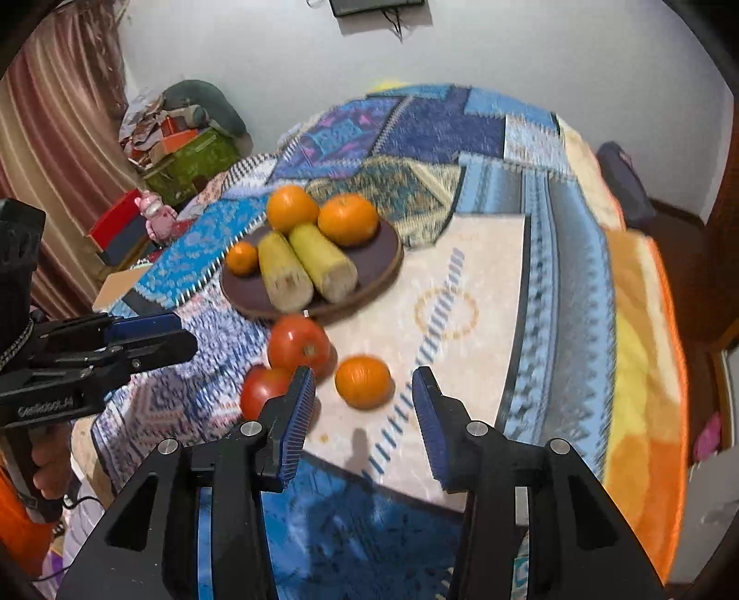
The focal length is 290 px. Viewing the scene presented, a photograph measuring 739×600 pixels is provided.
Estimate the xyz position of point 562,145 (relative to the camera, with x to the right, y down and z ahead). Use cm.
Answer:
(36.5, -29.2, 36.0)

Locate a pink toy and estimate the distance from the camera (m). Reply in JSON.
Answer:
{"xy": [155, 213], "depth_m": 0.802}

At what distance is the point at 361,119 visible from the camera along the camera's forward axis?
0.489m

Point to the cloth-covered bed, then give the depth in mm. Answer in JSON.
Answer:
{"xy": [545, 259], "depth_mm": 214}

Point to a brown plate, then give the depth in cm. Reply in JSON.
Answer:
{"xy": [384, 259], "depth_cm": 27.2}

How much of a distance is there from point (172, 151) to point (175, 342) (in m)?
1.529

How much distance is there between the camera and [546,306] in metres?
0.195

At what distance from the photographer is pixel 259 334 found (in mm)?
247

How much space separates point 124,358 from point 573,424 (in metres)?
0.269

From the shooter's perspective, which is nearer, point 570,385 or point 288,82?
point 570,385

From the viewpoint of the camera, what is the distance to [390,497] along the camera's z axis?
14.6 cm

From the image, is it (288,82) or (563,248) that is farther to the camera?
(288,82)

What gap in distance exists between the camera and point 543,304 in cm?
19.7

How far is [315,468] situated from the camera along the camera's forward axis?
0.166m

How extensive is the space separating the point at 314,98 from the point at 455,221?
4.435ft

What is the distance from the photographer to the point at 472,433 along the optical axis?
0.074m

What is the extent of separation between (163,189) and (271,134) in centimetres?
72.3

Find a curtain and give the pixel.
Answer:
(51, 139)

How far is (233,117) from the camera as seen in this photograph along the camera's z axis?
4.084 feet

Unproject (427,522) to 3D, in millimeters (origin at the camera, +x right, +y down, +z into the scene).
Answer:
(40, 129, 132)

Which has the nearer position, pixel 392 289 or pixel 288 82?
pixel 392 289
